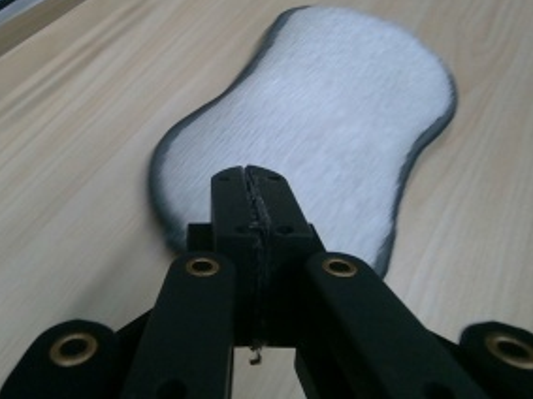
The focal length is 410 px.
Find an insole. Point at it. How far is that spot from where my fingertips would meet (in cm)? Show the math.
Where the fingertips would meet: pixel (244, 200), depth ≈ 11.4 cm
Insole: pixel (330, 113), depth ≈ 19.0 cm
Forward = object depth − fingertip depth = 19.0 − 11.4 = 7.6 cm
Right of the fingertips ≈ 4.7 cm
Down from the fingertips ≈ -3.5 cm
Total distance = √(forward² + right² + down²) = √(7.6² + 4.7² + (-3.5)²) = 9.6 cm
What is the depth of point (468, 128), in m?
0.208
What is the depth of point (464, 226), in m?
0.178
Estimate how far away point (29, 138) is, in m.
0.173
